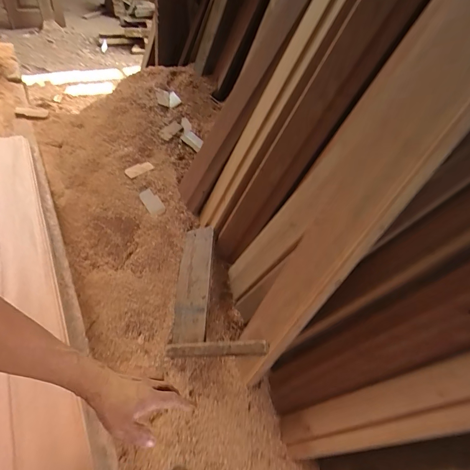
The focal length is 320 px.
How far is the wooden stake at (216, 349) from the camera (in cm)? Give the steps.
Edges: (165, 351), (268, 347)
Physical size ≈ 27.3 cm
Apparent size = √((268 - 165)² + (351 - 347)²) = 103 px
Depth = focal length × physical size / apparent size = 320 × 27.3 / 103 = 84.8 cm
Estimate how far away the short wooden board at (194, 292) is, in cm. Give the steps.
Edges: (199, 228), (187, 343)
Physical size ≈ 36.6 cm
Apparent size = √((199 - 187)² + (343 - 228)²) = 116 px
Depth = focal length × physical size / apparent size = 320 × 36.6 / 116 = 101.0 cm
